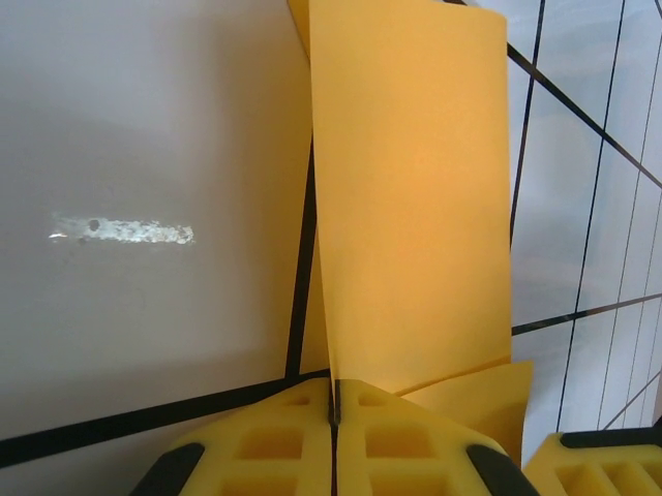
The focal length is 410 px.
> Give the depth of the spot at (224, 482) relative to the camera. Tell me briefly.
5.8 centimetres or so.
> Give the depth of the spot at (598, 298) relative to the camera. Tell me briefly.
25.4 centimetres or so.
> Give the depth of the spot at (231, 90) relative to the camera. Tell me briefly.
7.0 centimetres or so.
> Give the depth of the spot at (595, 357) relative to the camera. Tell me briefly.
26.9 centimetres or so.
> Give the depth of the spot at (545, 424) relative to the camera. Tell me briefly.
21.5 centimetres or so.
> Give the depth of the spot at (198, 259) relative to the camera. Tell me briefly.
7.0 centimetres or so.
